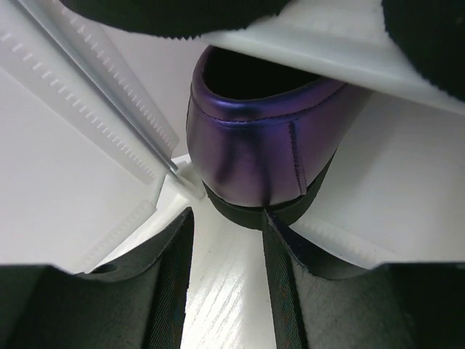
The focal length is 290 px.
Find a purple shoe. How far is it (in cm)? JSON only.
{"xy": [269, 123], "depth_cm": 10.0}
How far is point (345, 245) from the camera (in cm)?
17.5
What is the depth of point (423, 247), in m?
0.163
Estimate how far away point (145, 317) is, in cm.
6.3
